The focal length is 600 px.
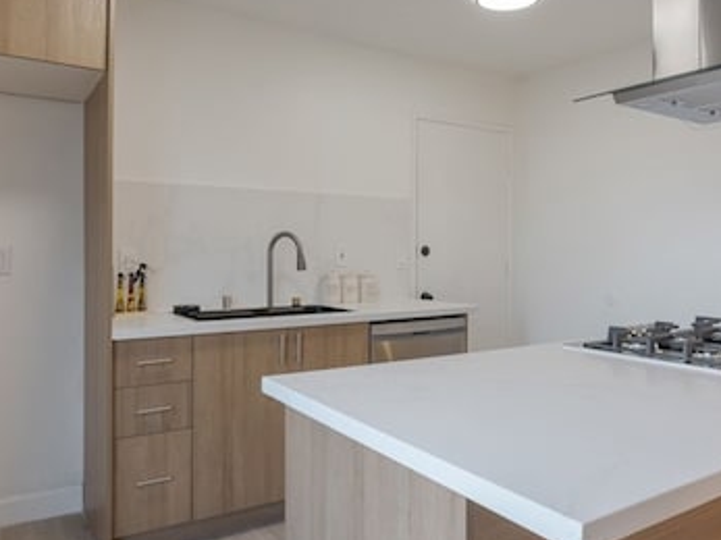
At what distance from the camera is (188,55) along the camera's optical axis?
2.97 meters

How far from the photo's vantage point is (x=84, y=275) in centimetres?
276

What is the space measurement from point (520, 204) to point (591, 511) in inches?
144

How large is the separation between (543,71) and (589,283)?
148 cm

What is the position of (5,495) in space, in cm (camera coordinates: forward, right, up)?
(265, -152, -96)

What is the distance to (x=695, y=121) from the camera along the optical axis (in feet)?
6.43

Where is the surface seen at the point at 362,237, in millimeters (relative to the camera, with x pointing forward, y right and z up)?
(3549, 17, 197)

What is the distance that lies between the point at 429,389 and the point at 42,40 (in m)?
1.84

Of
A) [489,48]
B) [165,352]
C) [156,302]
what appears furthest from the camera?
[489,48]

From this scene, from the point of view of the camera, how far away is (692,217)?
10.4 feet

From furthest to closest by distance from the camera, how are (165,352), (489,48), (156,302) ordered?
(489,48)
(156,302)
(165,352)

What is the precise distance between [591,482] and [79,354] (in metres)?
2.55

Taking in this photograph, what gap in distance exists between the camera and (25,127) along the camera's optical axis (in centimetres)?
262

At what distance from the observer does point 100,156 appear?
2.35m

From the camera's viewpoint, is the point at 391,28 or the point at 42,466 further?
the point at 391,28

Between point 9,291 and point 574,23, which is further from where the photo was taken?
point 574,23

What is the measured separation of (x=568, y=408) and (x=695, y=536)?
1.41ft

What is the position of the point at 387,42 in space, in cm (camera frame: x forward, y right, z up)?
(347, 16, 135)

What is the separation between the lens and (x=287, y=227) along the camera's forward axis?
3280 millimetres

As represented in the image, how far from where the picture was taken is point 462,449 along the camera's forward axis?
0.92 m

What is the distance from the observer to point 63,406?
9.08 ft

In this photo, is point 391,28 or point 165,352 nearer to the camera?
point 165,352

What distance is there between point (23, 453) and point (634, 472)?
2.67m
